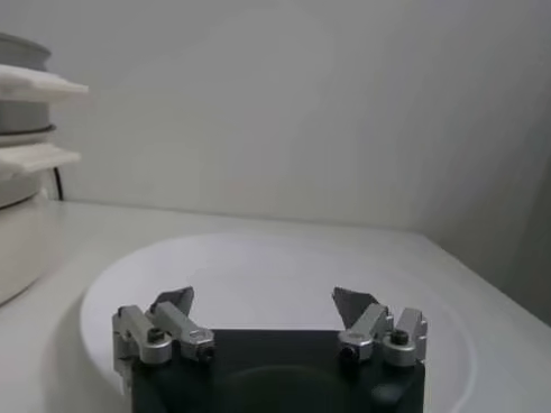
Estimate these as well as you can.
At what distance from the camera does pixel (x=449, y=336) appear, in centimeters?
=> 31.0 cm, roughly.
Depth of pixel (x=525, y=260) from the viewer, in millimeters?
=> Roughly 712 mm.
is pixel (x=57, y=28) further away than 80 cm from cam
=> no
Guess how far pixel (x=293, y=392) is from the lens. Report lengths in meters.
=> 0.124 m from the camera.
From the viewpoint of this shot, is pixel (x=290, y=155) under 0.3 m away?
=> no
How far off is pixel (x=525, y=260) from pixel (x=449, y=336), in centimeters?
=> About 51.4 cm.
